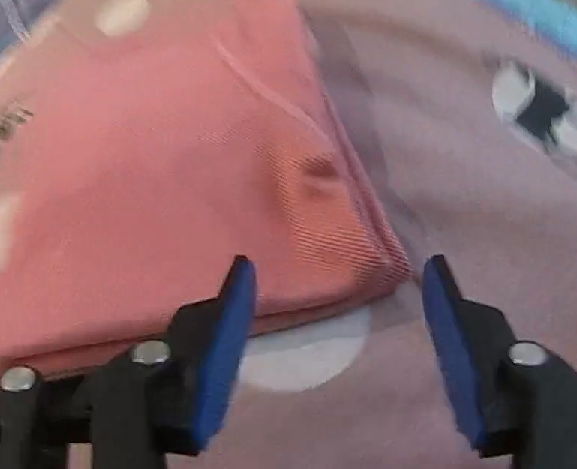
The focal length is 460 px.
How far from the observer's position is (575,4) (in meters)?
0.538

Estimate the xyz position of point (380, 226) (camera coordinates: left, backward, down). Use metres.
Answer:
(-0.037, -0.183, -0.003)

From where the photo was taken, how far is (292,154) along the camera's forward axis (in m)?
0.204

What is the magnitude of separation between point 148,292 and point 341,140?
0.109m

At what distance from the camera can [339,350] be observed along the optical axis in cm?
17.9

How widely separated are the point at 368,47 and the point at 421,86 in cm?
5.2

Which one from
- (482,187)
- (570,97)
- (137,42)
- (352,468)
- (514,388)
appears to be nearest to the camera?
(514,388)

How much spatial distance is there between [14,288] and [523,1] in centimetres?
41.8

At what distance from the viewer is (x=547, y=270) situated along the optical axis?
0.181 m

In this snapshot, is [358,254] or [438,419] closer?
[438,419]

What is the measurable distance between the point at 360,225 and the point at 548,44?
237 mm

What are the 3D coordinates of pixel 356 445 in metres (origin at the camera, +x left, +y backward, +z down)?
(-0.022, -0.156, 0.078)

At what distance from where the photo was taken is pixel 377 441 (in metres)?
0.155

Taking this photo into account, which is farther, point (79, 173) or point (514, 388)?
point (79, 173)

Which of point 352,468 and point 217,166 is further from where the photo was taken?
point 217,166

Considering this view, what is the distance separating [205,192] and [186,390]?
141 mm

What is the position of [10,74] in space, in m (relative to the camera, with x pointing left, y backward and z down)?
(0.408, -0.548, -0.205)

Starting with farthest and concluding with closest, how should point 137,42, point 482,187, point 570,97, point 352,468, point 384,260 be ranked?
1. point 137,42
2. point 570,97
3. point 482,187
4. point 384,260
5. point 352,468

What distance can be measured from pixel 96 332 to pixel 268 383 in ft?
0.235

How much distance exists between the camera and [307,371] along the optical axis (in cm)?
17.7

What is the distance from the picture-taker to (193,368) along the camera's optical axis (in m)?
0.084

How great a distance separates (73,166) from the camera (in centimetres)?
23.2

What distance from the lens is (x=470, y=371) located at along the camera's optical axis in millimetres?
79
